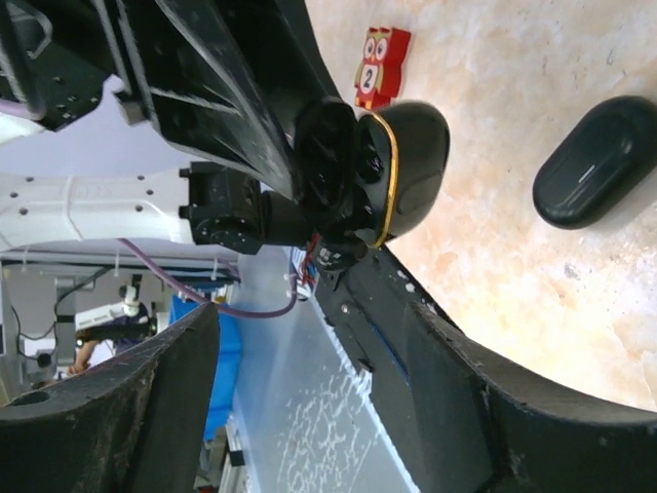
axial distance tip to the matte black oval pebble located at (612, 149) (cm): 7.3
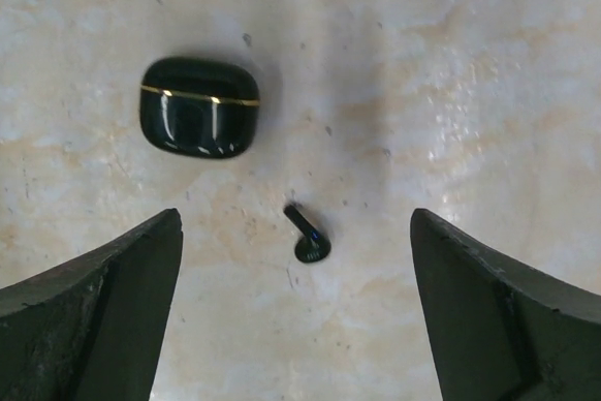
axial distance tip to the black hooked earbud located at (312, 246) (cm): 2.6
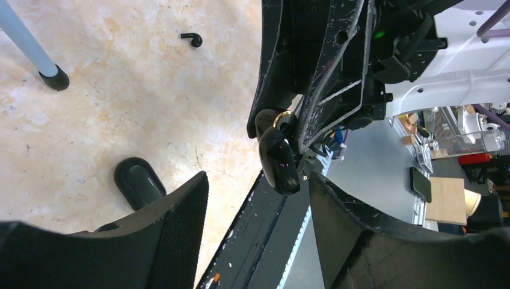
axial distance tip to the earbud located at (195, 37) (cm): 27.1
